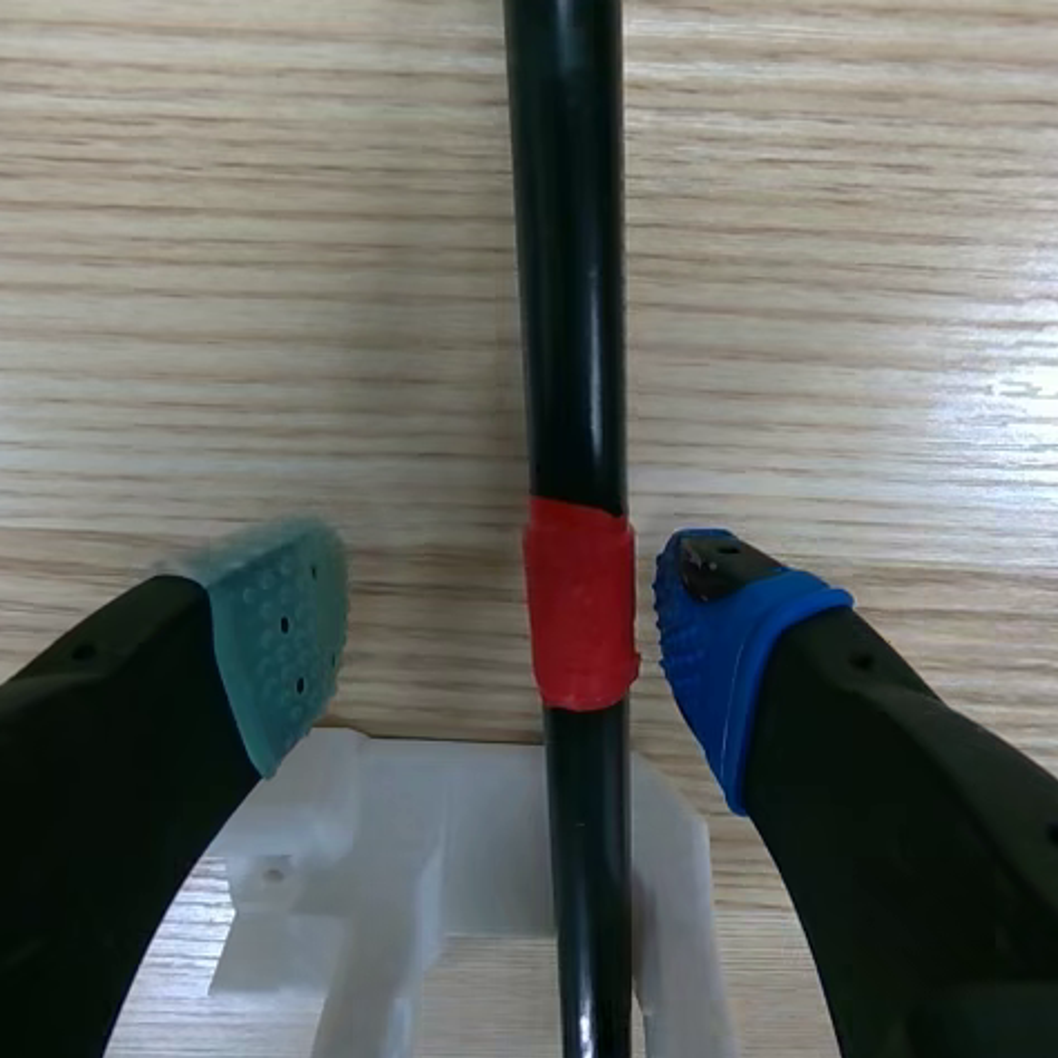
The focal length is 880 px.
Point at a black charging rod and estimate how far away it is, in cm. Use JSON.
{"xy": [568, 289], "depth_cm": 7.7}
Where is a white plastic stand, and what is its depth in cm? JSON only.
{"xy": [447, 891], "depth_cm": 14.4}
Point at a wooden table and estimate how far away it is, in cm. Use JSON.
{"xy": [1016, 248], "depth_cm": 11.9}
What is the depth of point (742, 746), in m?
0.084
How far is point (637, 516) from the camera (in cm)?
13.8
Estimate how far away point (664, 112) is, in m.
0.110
